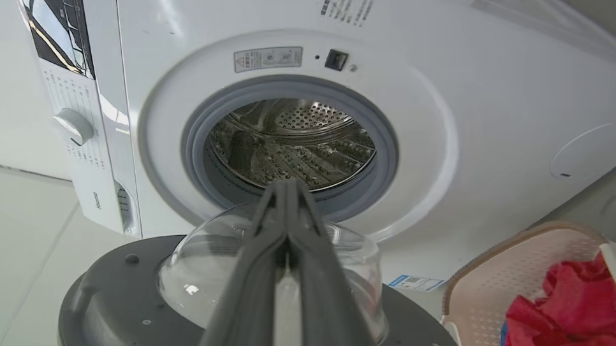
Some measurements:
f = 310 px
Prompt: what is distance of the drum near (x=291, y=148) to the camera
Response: The drum near (x=291, y=148) appears at a camera distance of 898 mm.

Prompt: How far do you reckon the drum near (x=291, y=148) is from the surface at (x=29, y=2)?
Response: The 3D distance between the drum near (x=291, y=148) and the surface at (x=29, y=2) comes to 647 mm.

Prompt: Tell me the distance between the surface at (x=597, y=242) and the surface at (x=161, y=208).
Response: Measured in 3D, the distance from the surface at (x=597, y=242) to the surface at (x=161, y=208) is 644 mm.

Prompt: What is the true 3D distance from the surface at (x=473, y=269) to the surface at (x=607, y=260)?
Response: Straight-line distance, the surface at (x=473, y=269) to the surface at (x=607, y=260): 219 mm.

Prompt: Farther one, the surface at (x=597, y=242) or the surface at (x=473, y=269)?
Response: Of the surface at (x=597, y=242) and the surface at (x=473, y=269), the one with the larger depth is the surface at (x=473, y=269).

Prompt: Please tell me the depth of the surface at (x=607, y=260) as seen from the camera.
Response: From where the picture was taken, the surface at (x=607, y=260) is about 355 mm away.

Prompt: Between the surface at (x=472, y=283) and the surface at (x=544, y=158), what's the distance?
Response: The real-world distance between the surface at (x=472, y=283) and the surface at (x=544, y=158) is approximately 249 mm.

